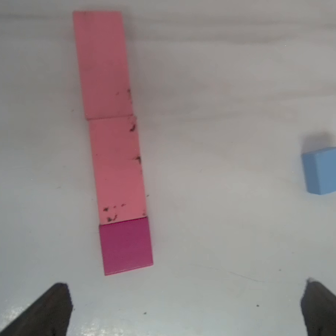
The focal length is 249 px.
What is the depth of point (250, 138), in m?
0.188
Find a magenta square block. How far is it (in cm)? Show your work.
Pixel: (126, 246)
Edge pixels: (101, 250), (151, 241)
Size in the image = sqrt((151 - 101)^2 + (250 - 241)^2) = 51 px
True size ≈ 3.0 cm
Depth = focal length * true size / size in the image = 249 * 3.0 / 51 = 14.6 cm
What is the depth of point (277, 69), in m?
0.193
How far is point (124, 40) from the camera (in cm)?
15.2
